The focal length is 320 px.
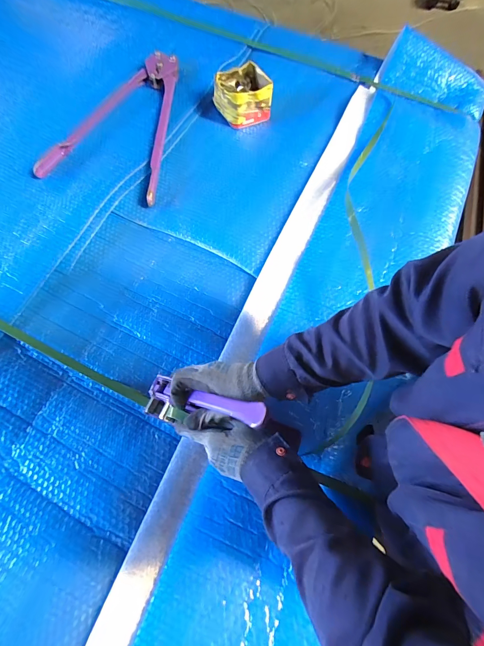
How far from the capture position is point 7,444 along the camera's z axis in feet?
1.70

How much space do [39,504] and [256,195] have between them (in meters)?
0.69

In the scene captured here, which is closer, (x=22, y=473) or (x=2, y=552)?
(x=2, y=552)

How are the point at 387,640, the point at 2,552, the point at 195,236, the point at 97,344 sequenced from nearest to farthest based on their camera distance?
1. the point at 387,640
2. the point at 2,552
3. the point at 97,344
4. the point at 195,236

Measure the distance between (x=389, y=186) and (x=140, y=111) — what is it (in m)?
0.65

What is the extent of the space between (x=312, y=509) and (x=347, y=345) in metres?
0.19

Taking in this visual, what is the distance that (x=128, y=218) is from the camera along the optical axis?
70.5 centimetres

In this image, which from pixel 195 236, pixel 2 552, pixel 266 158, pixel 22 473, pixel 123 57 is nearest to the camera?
pixel 2 552

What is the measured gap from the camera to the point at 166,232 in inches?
27.34

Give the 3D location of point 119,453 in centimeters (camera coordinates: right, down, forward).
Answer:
(-19.5, 20.7, 50.7)

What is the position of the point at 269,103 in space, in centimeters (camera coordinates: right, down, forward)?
(7.0, -55.5, 81.1)

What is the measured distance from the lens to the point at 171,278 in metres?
0.65

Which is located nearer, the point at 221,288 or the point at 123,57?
the point at 221,288

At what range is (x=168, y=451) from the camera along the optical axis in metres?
0.51

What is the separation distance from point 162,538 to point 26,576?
0.18 meters

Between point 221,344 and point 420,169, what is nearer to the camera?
point 221,344

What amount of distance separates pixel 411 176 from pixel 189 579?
852 millimetres

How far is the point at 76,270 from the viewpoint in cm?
64.9

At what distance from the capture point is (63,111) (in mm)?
832

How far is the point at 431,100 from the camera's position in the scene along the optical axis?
2.854 feet

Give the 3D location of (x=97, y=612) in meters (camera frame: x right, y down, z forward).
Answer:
(-0.191, 0.383, 0.424)

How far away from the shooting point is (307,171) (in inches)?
28.99

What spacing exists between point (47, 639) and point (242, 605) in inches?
9.95
